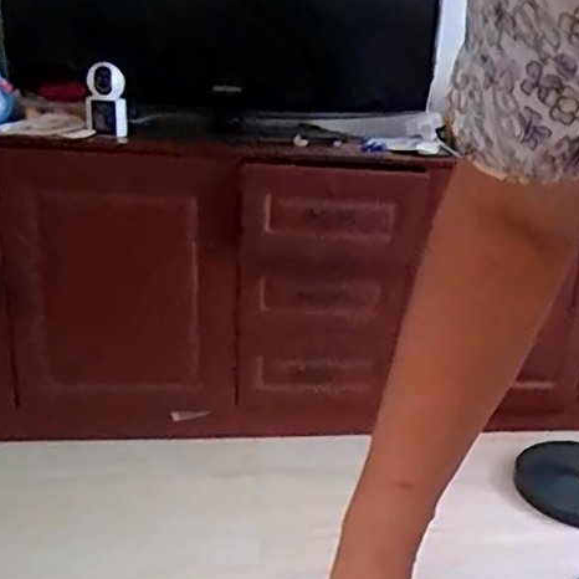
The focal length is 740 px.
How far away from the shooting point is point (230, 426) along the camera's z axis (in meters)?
1.870

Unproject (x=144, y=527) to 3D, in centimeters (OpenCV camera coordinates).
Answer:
(-33.0, 54.5, 167.0)

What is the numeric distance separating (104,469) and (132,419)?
0.242 metres

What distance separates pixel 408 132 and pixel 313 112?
1.050 feet

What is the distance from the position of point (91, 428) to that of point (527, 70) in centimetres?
190.4

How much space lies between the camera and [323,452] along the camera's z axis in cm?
186.8

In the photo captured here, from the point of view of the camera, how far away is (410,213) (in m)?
1.736

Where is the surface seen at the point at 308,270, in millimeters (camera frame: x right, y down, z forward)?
(45, -40, 1642)

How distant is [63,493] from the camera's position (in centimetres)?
169.9

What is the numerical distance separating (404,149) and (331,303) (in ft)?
1.376

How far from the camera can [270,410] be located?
186.0 centimetres

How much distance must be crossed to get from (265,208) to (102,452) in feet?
2.432

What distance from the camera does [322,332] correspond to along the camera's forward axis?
5.648ft

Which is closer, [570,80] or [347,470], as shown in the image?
[570,80]

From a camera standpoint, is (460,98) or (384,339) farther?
(384,339)

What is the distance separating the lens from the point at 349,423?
1.917 metres

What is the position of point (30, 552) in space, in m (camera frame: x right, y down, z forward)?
(-0.556, 0.568, 1.588)

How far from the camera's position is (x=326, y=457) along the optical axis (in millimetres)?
1852

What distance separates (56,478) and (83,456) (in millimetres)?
94

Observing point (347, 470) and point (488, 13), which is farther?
point (347, 470)

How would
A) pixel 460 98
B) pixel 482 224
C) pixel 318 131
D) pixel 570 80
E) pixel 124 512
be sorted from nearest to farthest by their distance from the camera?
pixel 570 80 < pixel 460 98 < pixel 482 224 < pixel 124 512 < pixel 318 131

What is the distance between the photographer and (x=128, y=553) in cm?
161.1

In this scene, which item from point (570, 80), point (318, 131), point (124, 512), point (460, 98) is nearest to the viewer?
point (570, 80)
